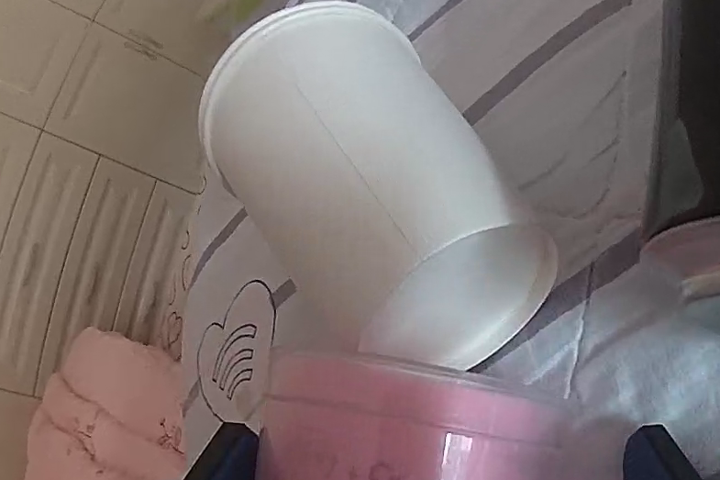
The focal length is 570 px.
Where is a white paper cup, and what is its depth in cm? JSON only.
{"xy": [366, 181], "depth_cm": 11.4}
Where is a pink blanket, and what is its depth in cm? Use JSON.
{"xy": [106, 425], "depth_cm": 87.6}
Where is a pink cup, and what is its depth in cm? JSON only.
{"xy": [396, 479], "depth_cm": 8.6}
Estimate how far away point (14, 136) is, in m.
1.323
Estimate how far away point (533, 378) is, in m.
0.136
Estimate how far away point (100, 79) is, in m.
1.507
